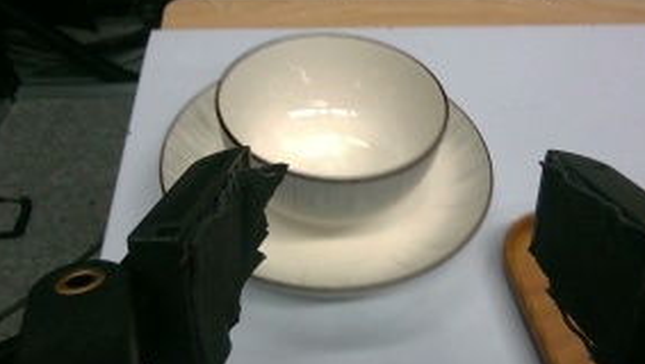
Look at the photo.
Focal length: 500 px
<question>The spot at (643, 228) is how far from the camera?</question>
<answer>70 mm, roughly.</answer>
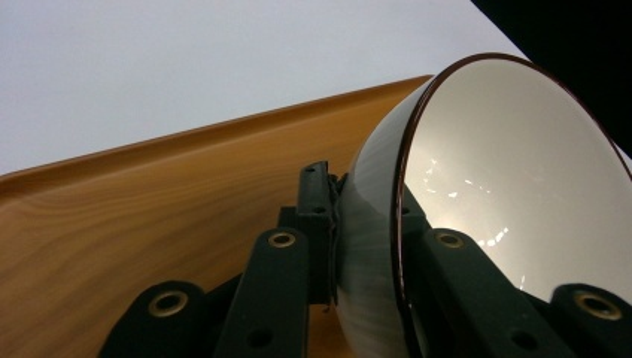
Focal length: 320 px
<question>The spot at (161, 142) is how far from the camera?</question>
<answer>181 mm, roughly.</answer>
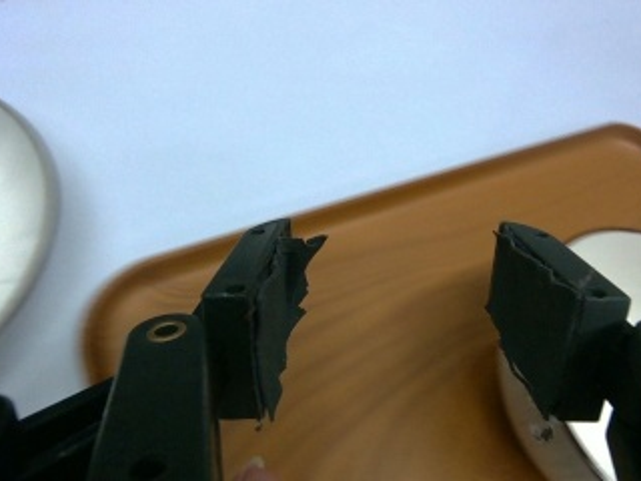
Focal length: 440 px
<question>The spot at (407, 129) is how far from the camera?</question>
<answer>276 mm, roughly.</answer>
